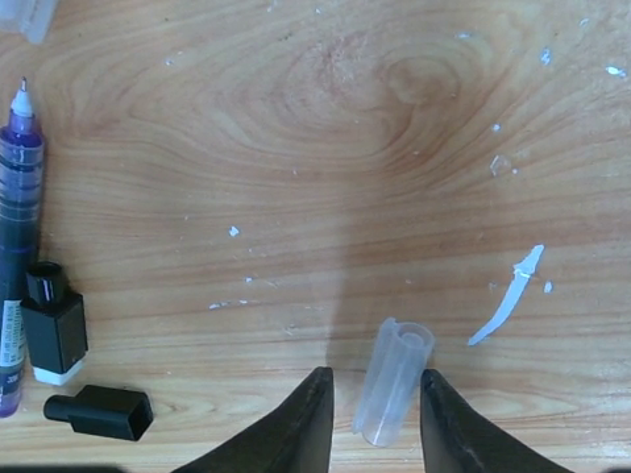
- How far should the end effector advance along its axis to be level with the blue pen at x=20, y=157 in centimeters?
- 2.8cm
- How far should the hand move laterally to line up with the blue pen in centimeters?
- 8.2cm to the left
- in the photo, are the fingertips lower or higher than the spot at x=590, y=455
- higher
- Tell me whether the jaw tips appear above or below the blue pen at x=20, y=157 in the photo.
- below
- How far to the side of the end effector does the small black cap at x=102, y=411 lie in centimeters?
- 8.5cm to the left
